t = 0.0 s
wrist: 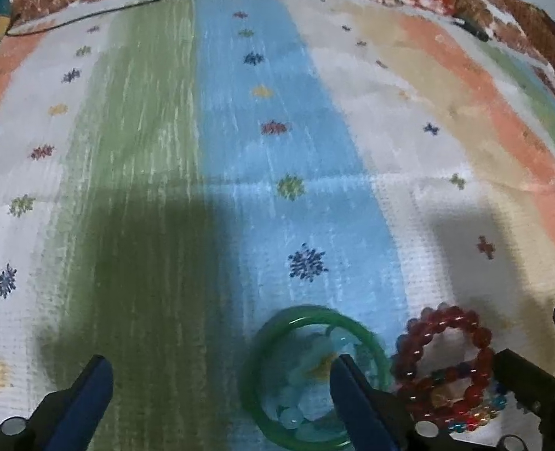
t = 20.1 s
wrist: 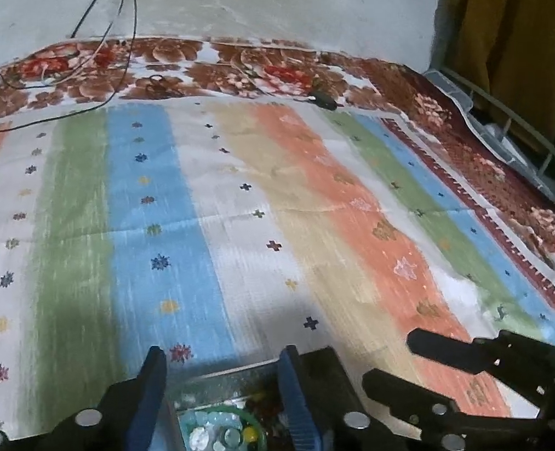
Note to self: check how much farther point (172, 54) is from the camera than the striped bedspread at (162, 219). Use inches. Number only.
16.6
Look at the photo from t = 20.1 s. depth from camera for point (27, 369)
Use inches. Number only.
8.9
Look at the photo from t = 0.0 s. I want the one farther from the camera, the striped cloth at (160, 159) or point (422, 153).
point (422, 153)
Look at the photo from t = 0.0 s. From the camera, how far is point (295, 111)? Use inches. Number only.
10.7
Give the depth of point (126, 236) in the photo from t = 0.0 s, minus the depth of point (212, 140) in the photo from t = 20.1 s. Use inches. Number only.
-16.1
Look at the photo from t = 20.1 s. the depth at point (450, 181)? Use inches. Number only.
30.1
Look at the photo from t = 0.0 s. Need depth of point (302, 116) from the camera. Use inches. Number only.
10.6
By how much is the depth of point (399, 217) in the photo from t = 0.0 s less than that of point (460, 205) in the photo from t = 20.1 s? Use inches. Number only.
18.2
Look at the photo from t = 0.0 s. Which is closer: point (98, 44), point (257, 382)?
point (257, 382)
